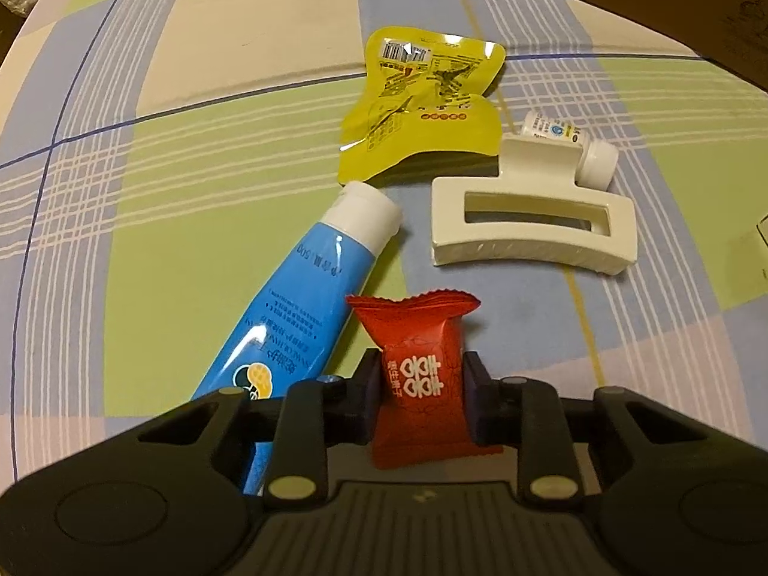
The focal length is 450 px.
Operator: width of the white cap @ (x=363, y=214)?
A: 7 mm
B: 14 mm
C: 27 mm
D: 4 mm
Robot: C: 27 mm
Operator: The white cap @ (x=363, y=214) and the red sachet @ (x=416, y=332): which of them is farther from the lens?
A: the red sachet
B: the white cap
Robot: B: the white cap
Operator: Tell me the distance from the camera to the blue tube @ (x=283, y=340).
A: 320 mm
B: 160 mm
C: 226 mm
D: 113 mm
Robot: B: 160 mm
